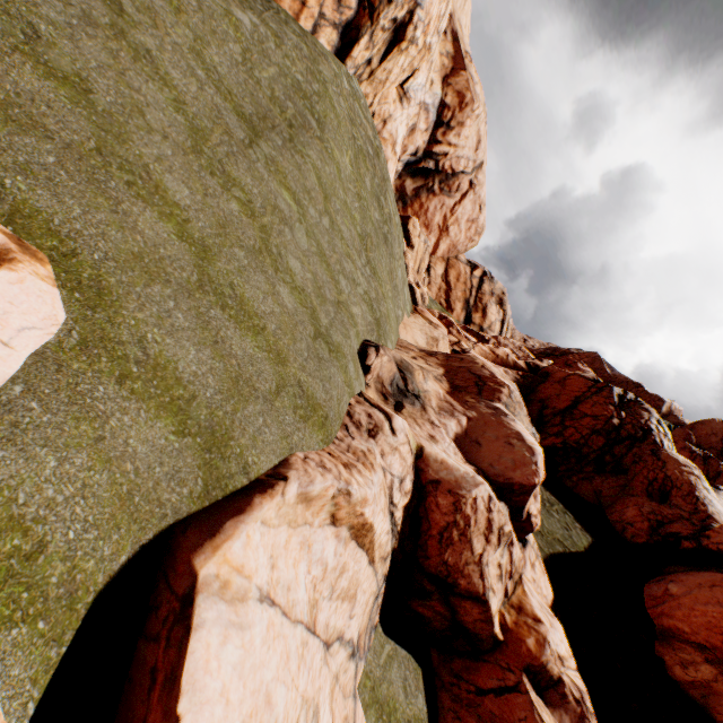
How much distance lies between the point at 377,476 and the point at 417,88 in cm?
4085

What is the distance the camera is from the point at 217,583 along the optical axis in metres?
5.09

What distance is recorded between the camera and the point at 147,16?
1020 cm

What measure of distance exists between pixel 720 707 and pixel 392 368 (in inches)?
810

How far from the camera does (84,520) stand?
15.5ft

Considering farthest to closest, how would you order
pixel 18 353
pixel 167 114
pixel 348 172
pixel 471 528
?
pixel 348 172 → pixel 471 528 → pixel 167 114 → pixel 18 353

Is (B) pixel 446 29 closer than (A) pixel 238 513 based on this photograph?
No

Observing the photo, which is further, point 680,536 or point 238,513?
point 680,536

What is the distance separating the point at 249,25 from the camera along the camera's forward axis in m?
14.9

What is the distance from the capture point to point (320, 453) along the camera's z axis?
948 cm

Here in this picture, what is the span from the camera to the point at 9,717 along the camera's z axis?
360cm

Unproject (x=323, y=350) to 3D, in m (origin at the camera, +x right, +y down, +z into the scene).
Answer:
(-1.22, -0.35, 11.69)

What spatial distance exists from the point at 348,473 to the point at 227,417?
135 inches

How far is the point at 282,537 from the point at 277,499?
0.70 meters

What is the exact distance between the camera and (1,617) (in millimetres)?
3764

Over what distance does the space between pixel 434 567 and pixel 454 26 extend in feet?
173

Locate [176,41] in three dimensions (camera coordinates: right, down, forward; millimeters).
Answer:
(-5604, -9718, 10969)

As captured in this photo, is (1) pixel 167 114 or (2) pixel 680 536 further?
(2) pixel 680 536

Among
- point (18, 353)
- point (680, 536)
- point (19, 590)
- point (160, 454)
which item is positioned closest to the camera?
point (19, 590)

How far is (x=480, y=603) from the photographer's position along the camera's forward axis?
12.1 meters

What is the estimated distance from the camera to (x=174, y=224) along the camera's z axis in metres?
8.11

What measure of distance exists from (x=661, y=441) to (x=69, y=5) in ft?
148

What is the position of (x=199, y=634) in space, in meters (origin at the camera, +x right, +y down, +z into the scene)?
(-2.03, 3.41, 4.52)
